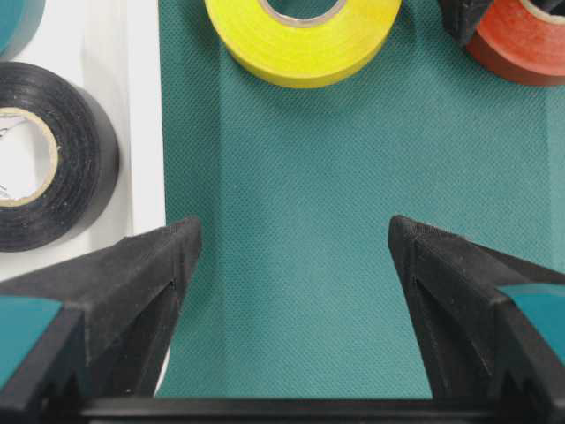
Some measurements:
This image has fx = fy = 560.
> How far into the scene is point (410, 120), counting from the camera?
roughly 22 cm
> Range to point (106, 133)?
roughly 21 cm
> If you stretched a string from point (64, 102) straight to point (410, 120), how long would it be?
roughly 13 cm
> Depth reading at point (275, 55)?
roughly 21 cm
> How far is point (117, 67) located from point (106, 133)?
roughly 3 cm
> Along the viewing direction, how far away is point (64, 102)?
roughly 20 cm
